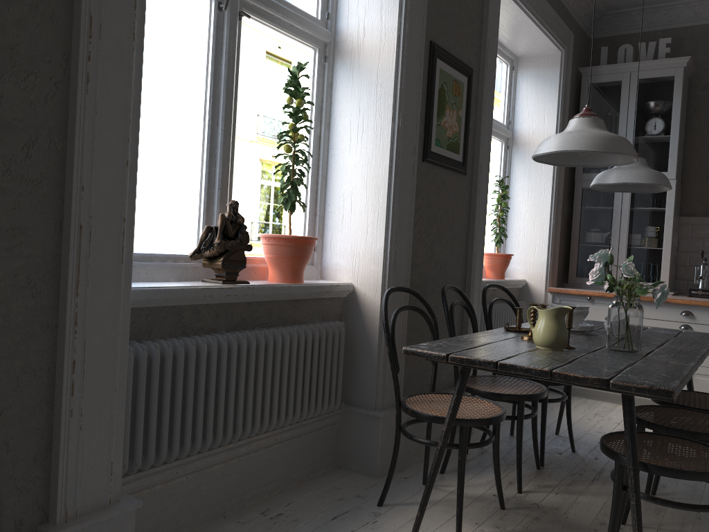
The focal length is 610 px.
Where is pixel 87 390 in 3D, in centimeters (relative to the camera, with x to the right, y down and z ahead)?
(-78, 33, 164)

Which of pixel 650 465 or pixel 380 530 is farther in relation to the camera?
pixel 380 530

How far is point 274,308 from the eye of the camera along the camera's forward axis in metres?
2.60

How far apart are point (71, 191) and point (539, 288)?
4078mm

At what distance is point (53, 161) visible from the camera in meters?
1.55

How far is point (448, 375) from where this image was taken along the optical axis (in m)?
3.58

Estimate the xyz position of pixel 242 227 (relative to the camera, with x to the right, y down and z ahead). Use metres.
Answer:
(-0.55, -0.15, 2.43)

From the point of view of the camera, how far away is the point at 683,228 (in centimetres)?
520

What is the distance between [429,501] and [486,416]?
1.73ft

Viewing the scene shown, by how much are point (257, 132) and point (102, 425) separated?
638 centimetres

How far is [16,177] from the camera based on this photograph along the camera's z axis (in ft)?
4.84

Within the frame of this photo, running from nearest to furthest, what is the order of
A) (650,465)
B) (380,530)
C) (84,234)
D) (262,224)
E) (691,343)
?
1. (84,234)
2. (650,465)
3. (380,530)
4. (691,343)
5. (262,224)

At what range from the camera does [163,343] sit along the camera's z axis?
80.0 inches

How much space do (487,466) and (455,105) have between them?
1.94 m

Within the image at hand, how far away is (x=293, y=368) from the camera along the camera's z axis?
2.56 m

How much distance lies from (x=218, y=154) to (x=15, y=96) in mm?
1056

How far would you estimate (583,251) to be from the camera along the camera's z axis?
530 centimetres

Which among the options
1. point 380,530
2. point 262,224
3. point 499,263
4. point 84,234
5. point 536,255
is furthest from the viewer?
point 262,224

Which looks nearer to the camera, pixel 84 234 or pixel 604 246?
pixel 84 234

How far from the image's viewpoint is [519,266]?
5.14m

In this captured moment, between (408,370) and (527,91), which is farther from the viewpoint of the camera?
(527,91)

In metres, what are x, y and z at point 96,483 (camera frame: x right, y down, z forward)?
(-0.78, 0.59, 1.68)

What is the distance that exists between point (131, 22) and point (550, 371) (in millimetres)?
1600
